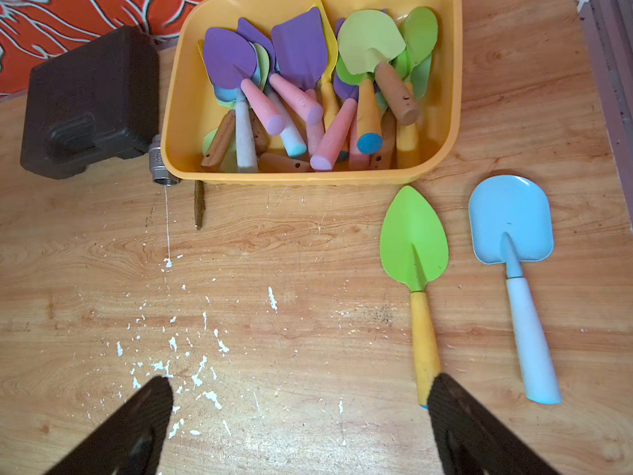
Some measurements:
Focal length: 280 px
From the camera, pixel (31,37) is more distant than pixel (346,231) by 13.6 cm.
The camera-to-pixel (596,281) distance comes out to 28.7 cm.
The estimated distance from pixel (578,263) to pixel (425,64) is 25.1 cm.
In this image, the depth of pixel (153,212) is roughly 43.1 cm.
